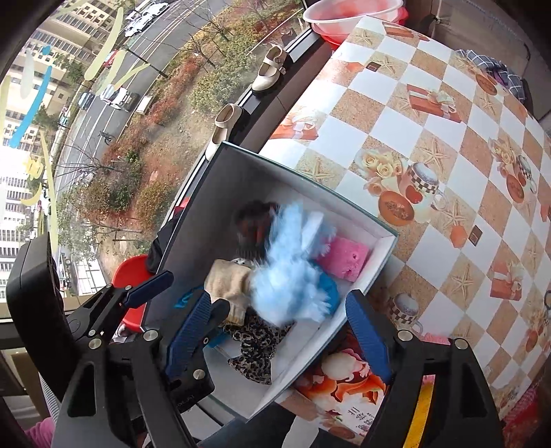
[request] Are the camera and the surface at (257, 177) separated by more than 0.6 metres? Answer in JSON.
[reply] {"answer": false}
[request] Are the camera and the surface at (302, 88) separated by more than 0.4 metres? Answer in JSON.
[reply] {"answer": true}
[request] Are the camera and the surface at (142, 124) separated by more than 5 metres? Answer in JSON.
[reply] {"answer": false}
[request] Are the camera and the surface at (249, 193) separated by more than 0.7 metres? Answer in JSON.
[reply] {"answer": false}
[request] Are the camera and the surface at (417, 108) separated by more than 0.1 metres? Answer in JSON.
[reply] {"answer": true}
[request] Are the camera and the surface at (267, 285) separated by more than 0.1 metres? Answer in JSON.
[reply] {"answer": true}
